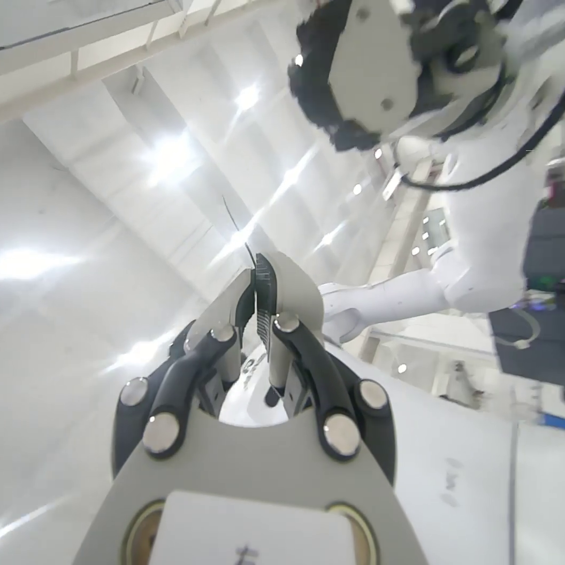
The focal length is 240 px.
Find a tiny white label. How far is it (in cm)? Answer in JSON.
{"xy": [200, 528], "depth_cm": 4.5}
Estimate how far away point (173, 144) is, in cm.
474.8
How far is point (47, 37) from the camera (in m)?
3.333
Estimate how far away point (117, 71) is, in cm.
425.9
